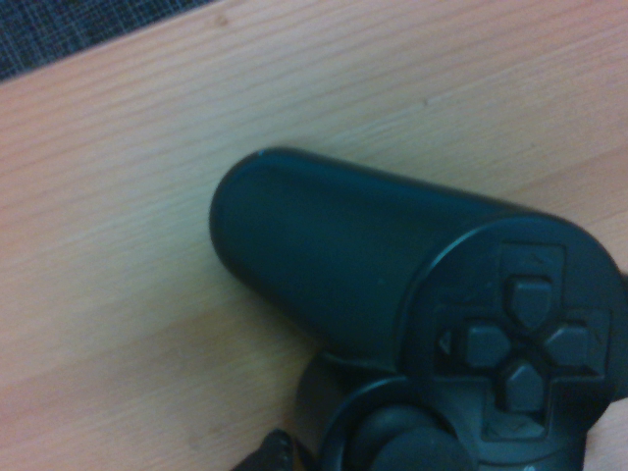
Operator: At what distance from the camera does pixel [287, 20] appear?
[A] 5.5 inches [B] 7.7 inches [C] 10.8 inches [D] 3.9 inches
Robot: [A] 5.5 inches
